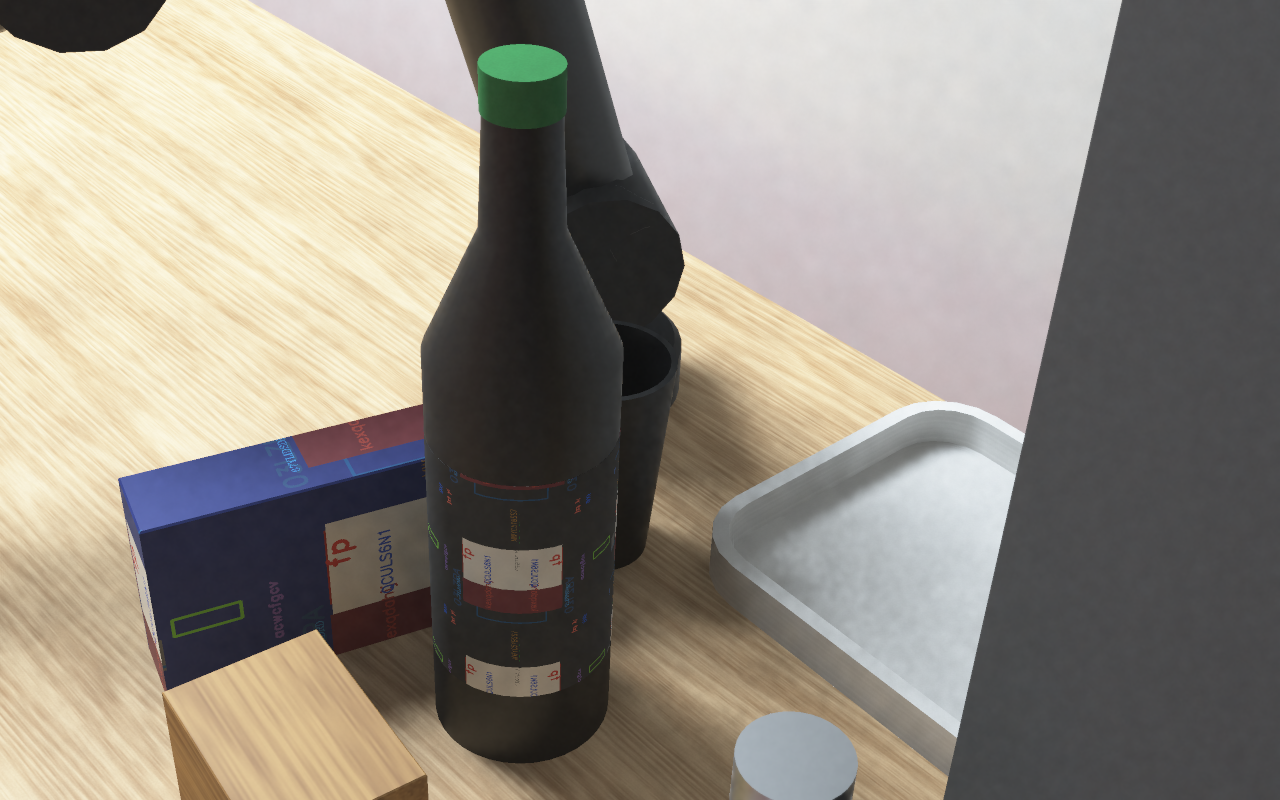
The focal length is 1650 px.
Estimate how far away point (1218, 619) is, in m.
0.289
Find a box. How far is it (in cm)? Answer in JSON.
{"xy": [283, 545], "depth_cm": 69.4}
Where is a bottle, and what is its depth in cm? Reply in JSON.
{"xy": [522, 443], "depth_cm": 59.7}
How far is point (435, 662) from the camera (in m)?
0.698
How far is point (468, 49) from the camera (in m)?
0.775
